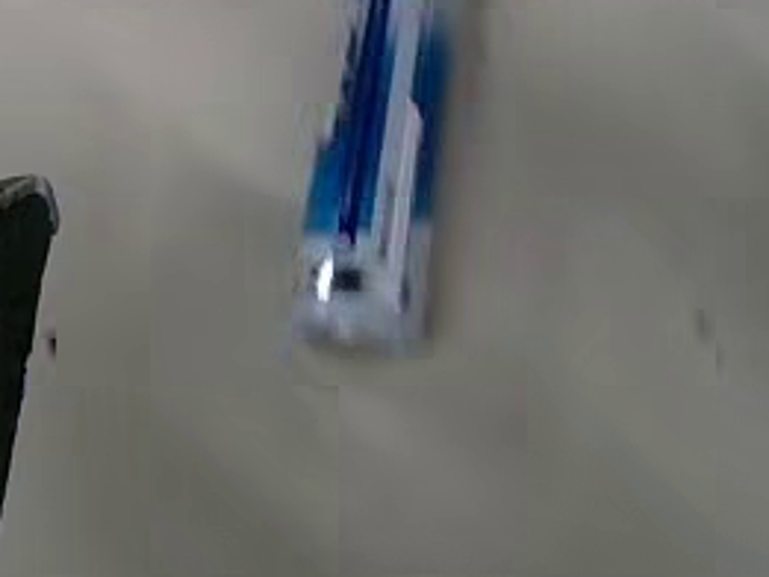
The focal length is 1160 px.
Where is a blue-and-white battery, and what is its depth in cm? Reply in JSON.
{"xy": [360, 295], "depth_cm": 12.3}
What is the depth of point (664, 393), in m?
0.124
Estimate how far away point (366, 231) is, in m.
0.125
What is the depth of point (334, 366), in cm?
12.7
